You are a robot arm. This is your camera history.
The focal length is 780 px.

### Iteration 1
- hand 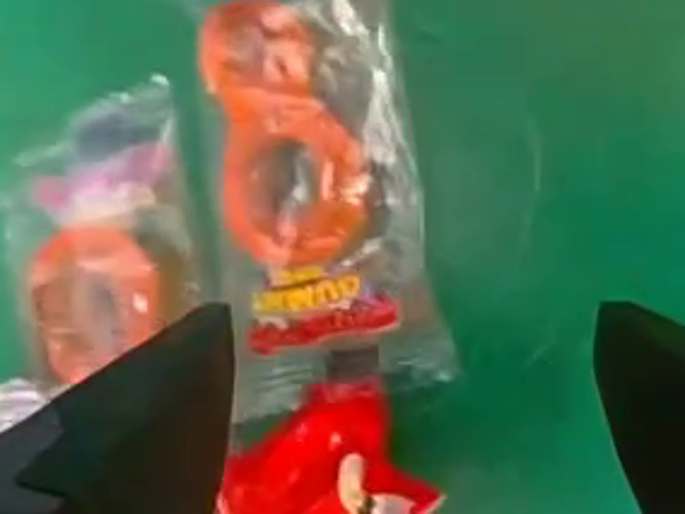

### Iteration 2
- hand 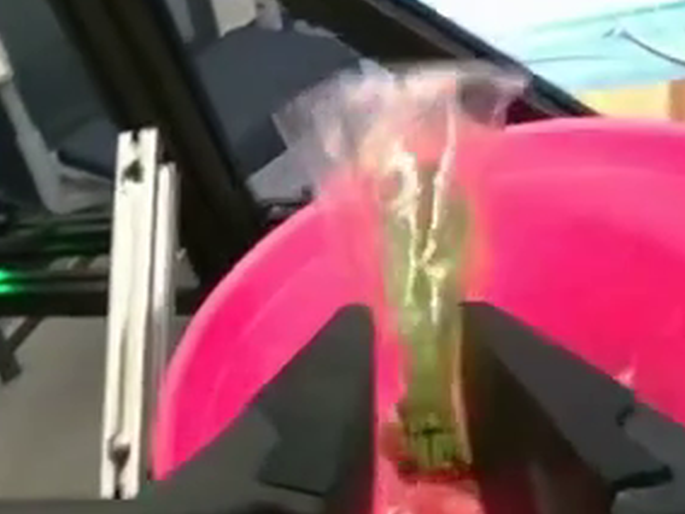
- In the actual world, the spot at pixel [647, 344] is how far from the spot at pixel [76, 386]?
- About 181.8 cm.
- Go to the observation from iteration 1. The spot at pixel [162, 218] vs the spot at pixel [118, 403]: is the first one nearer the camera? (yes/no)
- No.
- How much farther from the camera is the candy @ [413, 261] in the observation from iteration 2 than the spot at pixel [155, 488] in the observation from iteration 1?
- 3.4 cm.
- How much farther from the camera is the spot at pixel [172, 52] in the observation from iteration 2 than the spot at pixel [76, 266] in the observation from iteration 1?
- 17.4 cm.
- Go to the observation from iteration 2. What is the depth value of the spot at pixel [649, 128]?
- About 18.8 cm.
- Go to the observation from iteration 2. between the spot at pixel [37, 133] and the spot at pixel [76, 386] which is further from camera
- The spot at pixel [76, 386].
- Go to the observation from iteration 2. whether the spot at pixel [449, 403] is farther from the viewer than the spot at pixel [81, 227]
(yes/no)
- No.
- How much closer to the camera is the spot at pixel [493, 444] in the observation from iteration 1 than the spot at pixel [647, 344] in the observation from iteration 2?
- 9.4 cm.
